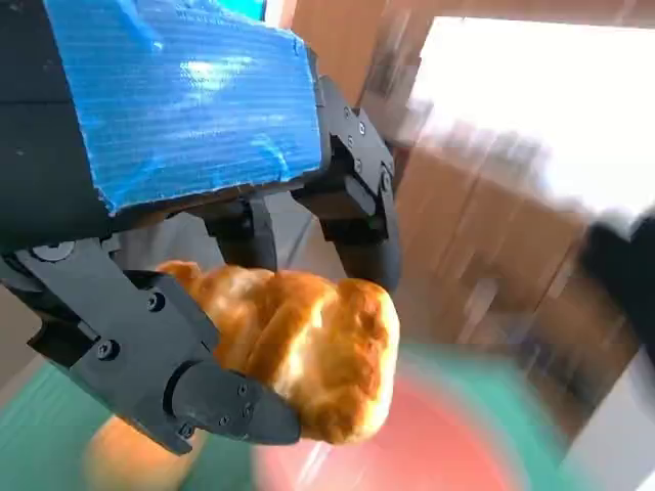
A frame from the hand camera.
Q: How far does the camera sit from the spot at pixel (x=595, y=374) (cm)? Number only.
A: 156.6
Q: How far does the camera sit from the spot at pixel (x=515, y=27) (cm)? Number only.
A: 213.6
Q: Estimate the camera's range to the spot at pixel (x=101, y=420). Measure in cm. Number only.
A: 34.1
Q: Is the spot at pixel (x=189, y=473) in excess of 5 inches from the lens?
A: Yes.
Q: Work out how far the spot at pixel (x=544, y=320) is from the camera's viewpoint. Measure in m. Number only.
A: 1.755
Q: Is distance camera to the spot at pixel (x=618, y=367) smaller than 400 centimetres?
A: Yes.
